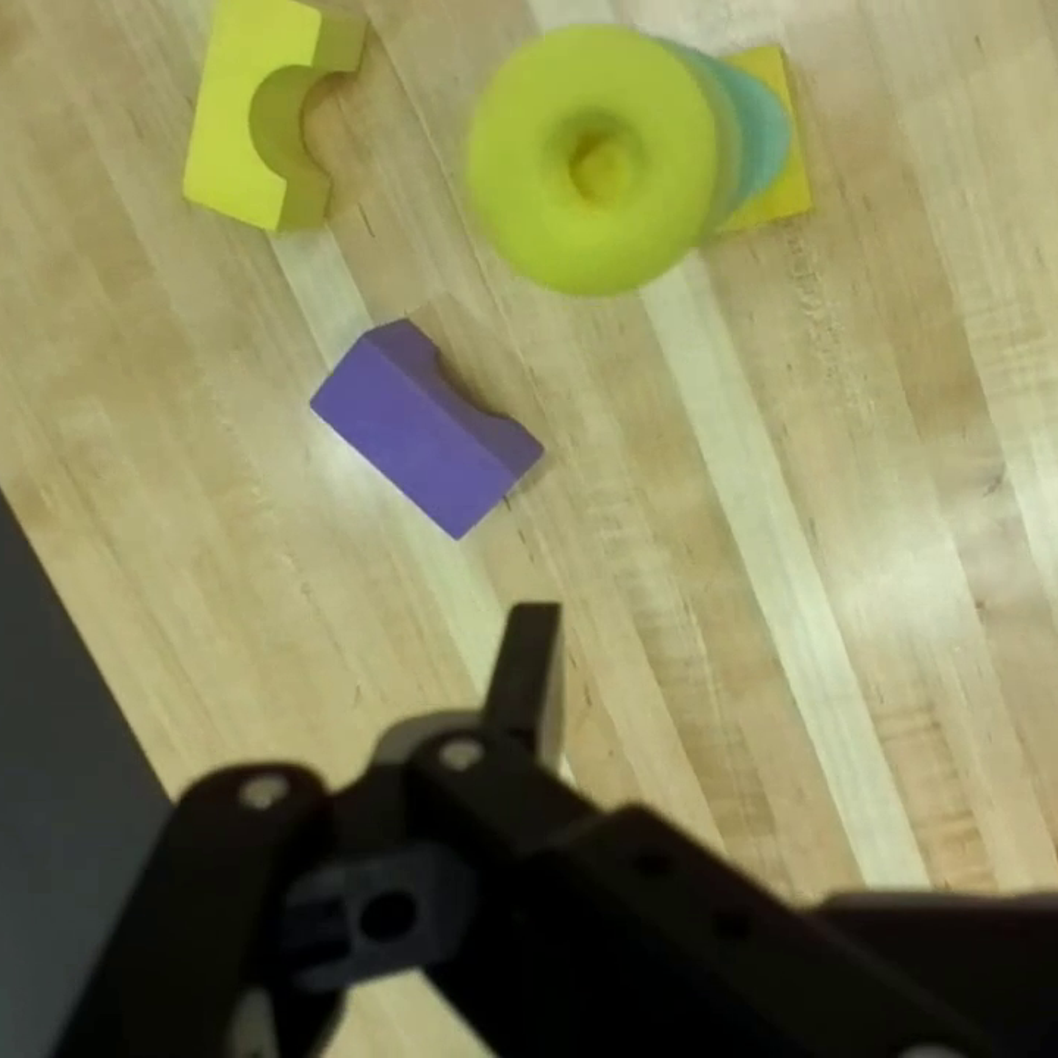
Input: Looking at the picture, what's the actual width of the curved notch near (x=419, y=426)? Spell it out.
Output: Forty-two millimetres.
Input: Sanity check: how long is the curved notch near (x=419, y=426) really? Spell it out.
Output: Seventy-six millimetres.
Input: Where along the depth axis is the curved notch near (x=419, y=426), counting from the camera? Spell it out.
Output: Three hundred ninety-one millimetres.
